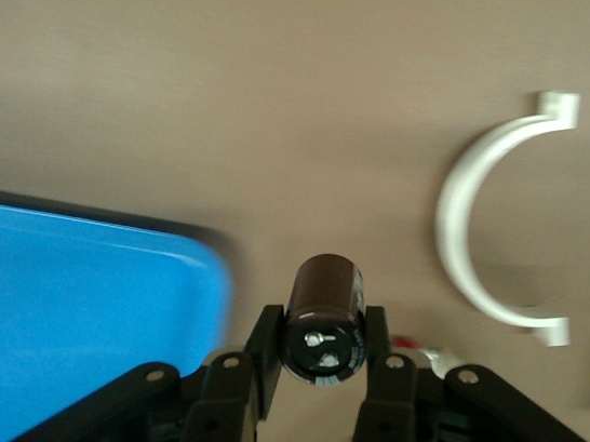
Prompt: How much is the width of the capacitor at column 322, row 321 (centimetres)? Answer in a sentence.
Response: The width across the capacitor at column 322, row 321 works out to 2.7 cm.

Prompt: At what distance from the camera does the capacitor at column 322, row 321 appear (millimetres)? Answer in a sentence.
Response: The estimated depth of the capacitor at column 322, row 321 from the camera is 137 mm.

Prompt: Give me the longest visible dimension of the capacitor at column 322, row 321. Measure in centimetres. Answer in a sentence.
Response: The estimated length of the capacitor at column 322, row 321 is 5.2 cm.

